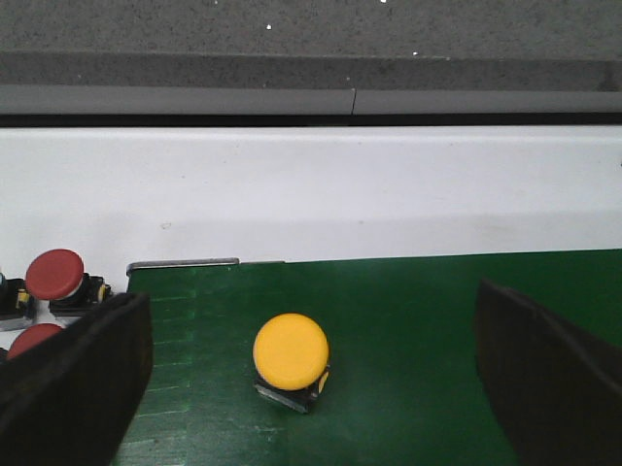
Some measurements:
How much farther than point (303, 295) is point (387, 160) from the camera?
(A) 32.4 centimeters
(B) 15.0 centimeters
(C) 70.0 centimeters
Answer:
B
How far does point (444, 206) sit from point (387, 160)?
(A) 7.4 centimeters
(B) 4.2 centimeters
Answer:
A
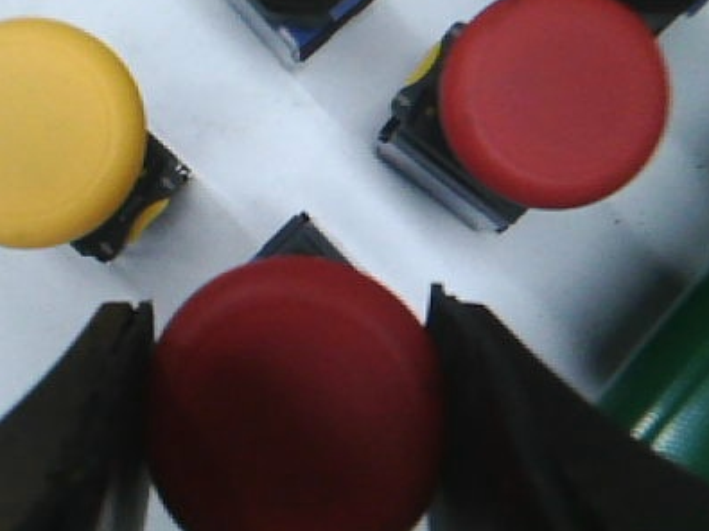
How much farther than point (458, 504) is point (341, 185) from the camera?
(A) 33.0 centimeters
(B) 15.6 centimeters
(C) 10.8 centimeters
(D) 22.7 centimeters
Answer:
C
How far does point (458, 504) sit from point (341, 185)?
(A) 11.9 centimeters
(B) 5.8 centimeters
(C) 8.3 centimeters
Answer:
A
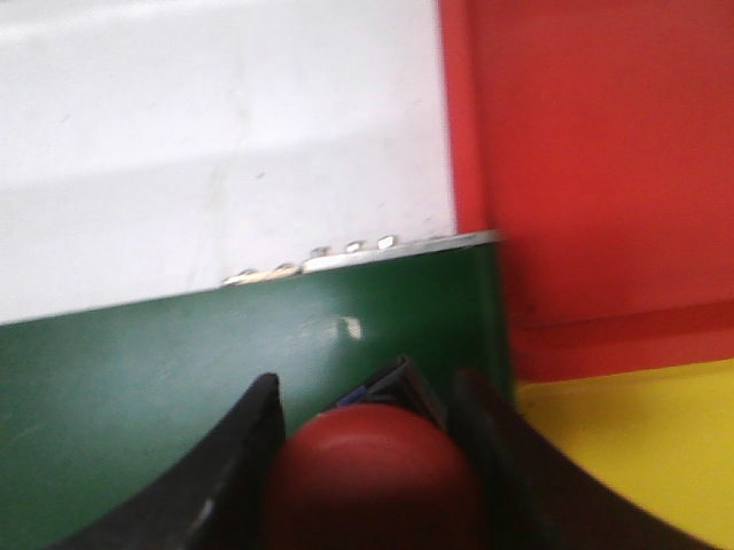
How far does point (122, 325) sit from point (616, 495)?
(A) 4.6 centimeters
(B) 41.1 centimeters
(C) 19.8 centimeters
(D) 9.5 centimeters
Answer:
C
